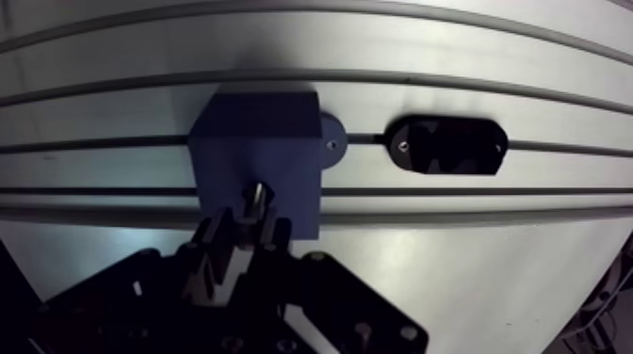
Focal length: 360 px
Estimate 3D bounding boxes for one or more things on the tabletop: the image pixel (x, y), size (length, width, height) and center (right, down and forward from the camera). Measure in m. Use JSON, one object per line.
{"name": "black plastic part", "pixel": [424, 144], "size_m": [0.100, 0.041, 0.034], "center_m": [0.101, -0.025, 0.254]}

